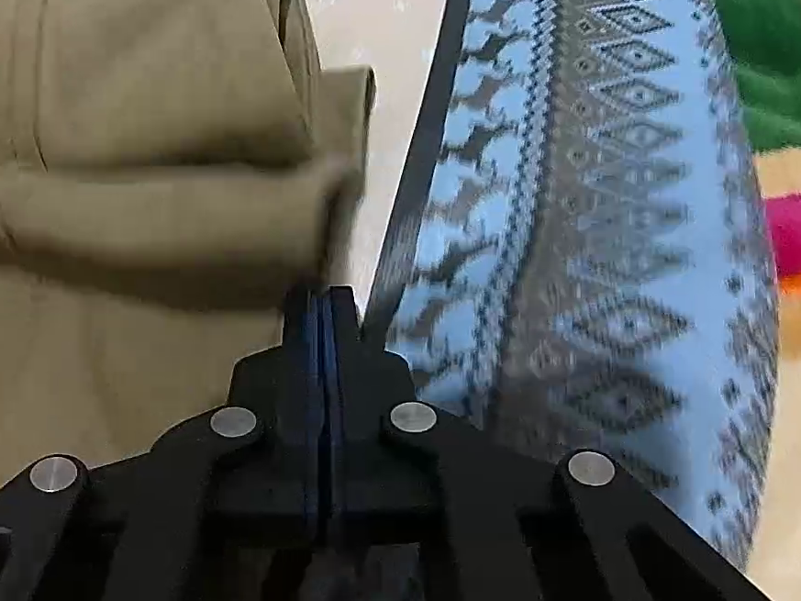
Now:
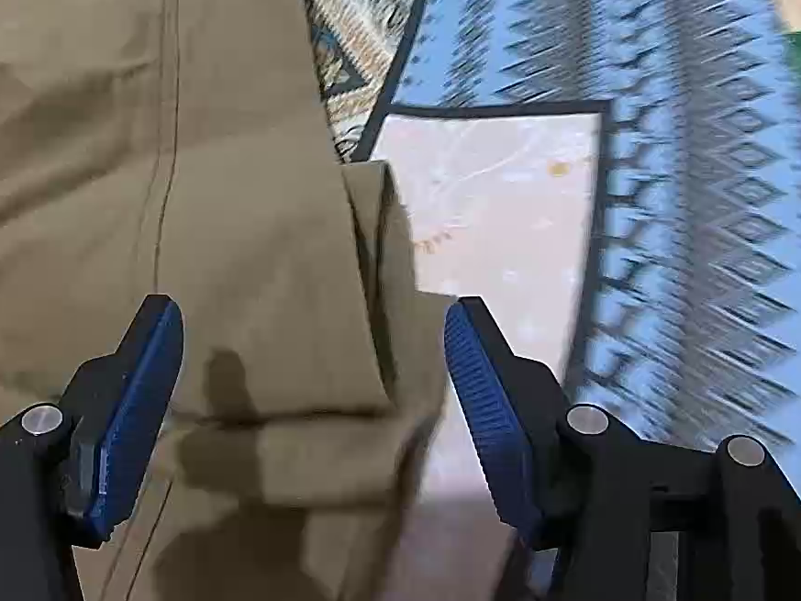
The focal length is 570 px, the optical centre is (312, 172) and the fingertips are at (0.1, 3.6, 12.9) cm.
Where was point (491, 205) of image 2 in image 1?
out of view
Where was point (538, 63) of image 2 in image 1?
out of view
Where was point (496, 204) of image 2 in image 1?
out of view
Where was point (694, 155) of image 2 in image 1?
out of view
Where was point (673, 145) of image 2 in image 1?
out of view
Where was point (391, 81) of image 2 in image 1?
out of view
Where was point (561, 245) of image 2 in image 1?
[419, 25]
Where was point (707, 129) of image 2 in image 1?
out of view
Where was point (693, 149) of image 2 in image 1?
out of view
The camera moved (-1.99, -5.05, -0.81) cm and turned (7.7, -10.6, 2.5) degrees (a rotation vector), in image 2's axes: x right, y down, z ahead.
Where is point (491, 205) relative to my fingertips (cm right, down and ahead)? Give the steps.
In image 1: out of view, so can't triangulate
Estimated depth ≈ 19.6 cm
Right of the camera ≈ 6.4 cm
Down from the camera ≈ 1.1 cm
Offset = (right, down, depth) - fingertips = (6.4, 1.1, 19.6) - (0.1, 3.6, 12.9) = (6.3, -2.5, 6.7) cm
Between the fingers? no
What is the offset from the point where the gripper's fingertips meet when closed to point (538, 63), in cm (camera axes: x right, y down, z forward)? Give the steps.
In image 1: out of view, so can't triangulate
Estimated depth ≈ 22.7 cm
Right of the camera ≈ 9.6 cm
Down from the camera ≈ -4.7 cm
Offset = (right, down, depth) - fingertips = (9.6, -4.7, 22.7) - (0.1, 3.6, 12.9) = (9.5, -8.3, 9.8) cm
Between the fingers? no
